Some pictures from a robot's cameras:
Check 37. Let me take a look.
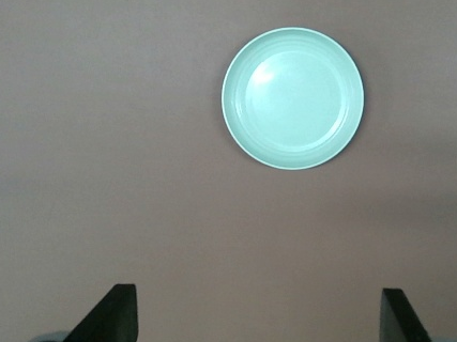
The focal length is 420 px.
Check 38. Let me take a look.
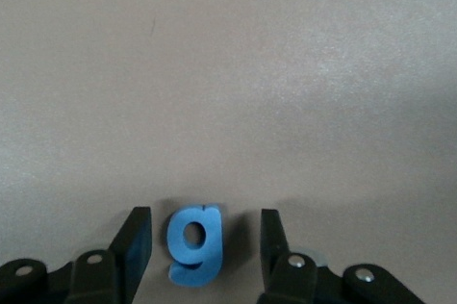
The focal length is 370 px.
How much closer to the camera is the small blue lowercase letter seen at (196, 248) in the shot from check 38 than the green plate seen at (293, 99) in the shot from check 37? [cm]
44cm

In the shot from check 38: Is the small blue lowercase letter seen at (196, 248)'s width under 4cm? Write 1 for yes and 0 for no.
1

